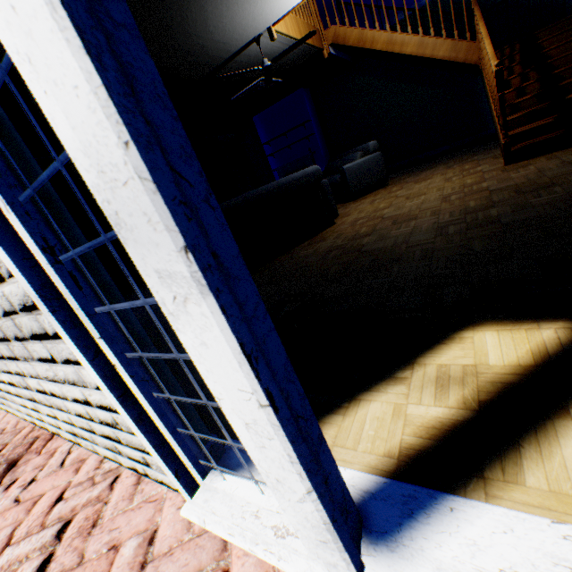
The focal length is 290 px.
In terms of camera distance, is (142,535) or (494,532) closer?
(494,532)

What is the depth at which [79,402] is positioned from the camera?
1278 millimetres

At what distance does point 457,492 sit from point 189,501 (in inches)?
38.5

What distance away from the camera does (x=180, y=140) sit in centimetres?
48

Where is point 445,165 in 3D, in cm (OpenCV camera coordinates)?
(334, -252, 600)

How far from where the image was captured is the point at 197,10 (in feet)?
11.7

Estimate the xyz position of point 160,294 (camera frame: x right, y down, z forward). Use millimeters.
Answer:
(-226, 15, 516)

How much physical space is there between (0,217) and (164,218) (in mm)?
685

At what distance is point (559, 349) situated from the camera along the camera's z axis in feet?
3.80

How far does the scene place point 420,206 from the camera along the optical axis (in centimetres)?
389

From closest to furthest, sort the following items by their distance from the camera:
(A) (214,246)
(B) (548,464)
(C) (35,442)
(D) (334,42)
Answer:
(A) (214,246) → (B) (548,464) → (C) (35,442) → (D) (334,42)

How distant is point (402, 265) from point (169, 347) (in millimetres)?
2244

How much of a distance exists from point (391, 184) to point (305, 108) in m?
4.50

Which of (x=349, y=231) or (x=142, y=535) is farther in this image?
(x=349, y=231)

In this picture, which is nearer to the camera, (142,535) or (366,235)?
(142,535)

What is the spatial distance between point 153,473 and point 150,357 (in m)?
0.60

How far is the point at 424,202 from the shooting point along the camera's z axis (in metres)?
3.99

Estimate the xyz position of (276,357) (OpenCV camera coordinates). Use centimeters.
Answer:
(-2, 15, 62)

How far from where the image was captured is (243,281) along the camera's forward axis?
57cm

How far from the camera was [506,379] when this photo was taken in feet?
3.69

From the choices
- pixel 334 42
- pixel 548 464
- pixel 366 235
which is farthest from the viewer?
pixel 334 42

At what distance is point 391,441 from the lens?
3.53 feet

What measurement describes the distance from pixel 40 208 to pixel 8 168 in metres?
0.12
